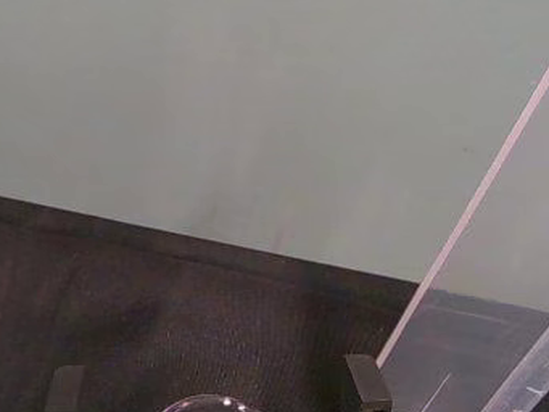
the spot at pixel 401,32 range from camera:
0.611 meters
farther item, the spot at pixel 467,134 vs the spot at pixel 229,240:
the spot at pixel 229,240
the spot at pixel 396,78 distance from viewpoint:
0.645 meters
